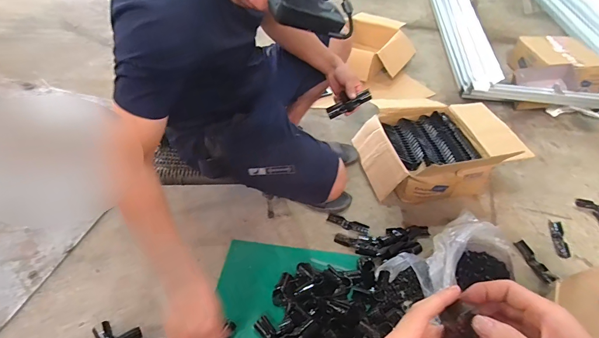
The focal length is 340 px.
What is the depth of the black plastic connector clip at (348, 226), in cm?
102.6
